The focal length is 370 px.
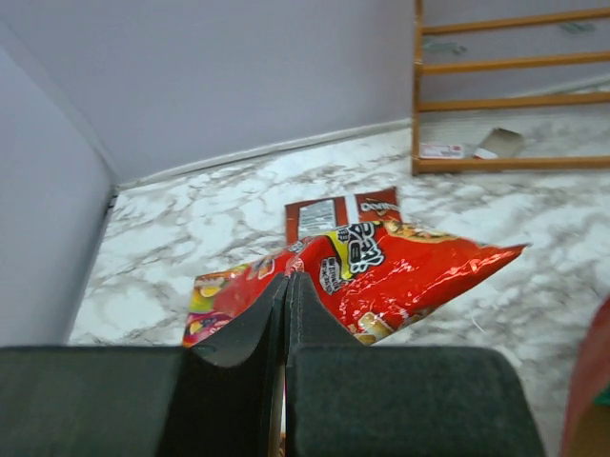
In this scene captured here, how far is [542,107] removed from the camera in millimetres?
653

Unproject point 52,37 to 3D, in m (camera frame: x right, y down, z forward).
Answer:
(-0.387, -0.297, 0.560)

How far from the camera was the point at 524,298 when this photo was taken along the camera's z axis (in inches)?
17.14

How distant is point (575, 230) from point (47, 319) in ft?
2.401

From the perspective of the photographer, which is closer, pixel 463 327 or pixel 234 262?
pixel 463 327

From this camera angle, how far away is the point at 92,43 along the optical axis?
1.878 ft

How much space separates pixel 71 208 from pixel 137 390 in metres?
0.707

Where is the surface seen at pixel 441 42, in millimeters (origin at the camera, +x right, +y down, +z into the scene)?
(205, -294, 568)

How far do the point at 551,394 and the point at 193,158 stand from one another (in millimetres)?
679

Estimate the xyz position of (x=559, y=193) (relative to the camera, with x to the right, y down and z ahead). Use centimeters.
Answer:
(35.6, -5.7, 52.6)

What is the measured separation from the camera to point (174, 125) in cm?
68.8

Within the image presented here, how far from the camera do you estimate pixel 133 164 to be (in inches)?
29.13

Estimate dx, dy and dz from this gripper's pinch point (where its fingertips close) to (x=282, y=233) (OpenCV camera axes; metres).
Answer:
(-0.032, -0.018, 0.422)

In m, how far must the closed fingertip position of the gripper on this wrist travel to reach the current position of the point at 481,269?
0.090

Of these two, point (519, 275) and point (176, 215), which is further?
point (176, 215)

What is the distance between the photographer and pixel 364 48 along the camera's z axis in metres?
0.617

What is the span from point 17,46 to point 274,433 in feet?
2.380

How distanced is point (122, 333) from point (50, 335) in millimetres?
116

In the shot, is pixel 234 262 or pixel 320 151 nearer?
pixel 234 262

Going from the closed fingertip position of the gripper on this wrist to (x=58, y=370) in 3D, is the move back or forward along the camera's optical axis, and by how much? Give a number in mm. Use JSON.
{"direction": "back", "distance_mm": 117}

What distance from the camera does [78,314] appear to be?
54.0 cm

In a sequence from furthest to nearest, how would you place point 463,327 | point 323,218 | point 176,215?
point 176,215 → point 323,218 → point 463,327

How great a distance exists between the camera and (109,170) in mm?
736

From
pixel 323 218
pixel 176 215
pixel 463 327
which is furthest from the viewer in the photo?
pixel 176 215

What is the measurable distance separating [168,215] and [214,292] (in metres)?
0.224

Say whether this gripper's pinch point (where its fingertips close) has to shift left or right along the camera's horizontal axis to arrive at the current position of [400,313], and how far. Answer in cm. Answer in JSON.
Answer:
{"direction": "right", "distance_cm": 4.8}

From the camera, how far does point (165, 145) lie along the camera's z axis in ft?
2.350
